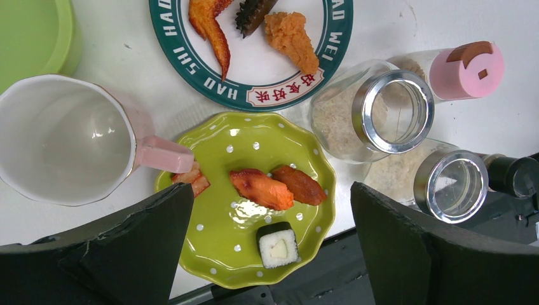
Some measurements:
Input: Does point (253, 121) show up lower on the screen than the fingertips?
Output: no
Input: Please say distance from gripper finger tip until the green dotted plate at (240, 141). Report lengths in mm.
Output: roughly 154mm
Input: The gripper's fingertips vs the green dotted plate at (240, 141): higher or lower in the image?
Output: lower
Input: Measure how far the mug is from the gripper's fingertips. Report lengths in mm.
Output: roughly 200mm
